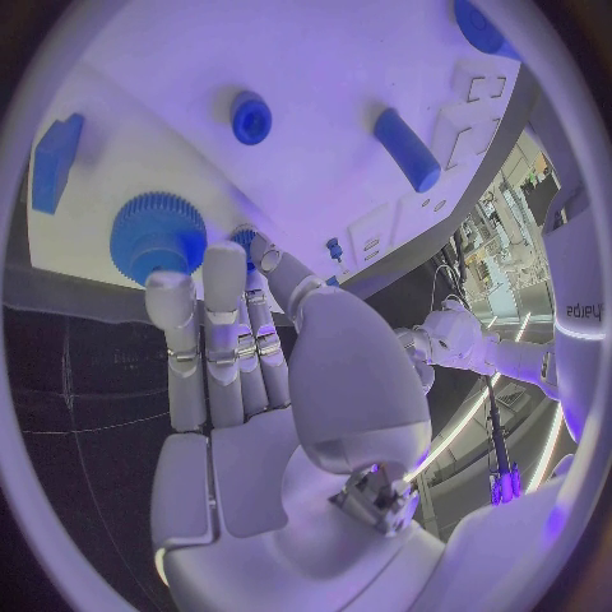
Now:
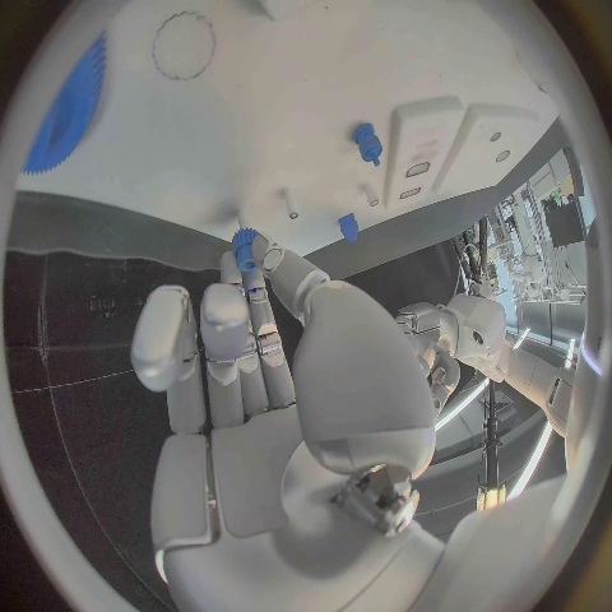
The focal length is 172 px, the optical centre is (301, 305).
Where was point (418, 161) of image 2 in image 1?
[370, 241]
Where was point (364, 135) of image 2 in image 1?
[331, 246]
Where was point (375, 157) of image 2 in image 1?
[339, 255]
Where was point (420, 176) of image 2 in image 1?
[374, 246]
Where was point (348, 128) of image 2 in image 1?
[322, 242]
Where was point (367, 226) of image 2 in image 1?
[345, 280]
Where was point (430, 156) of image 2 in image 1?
[377, 236]
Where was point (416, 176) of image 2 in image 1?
[371, 247]
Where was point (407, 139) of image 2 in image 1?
[358, 237]
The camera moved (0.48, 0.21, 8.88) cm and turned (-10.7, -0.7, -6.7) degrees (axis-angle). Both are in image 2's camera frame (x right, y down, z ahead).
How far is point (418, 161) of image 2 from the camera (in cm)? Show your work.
Match in image 1: (370, 241)
Lens distortion: too large to triangulate
Depth by eye ≈ 10.2 cm
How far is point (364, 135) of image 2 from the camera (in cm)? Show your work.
Match in image 1: (331, 246)
Lens distortion: too large to triangulate
Depth by eye ≈ 8.2 cm
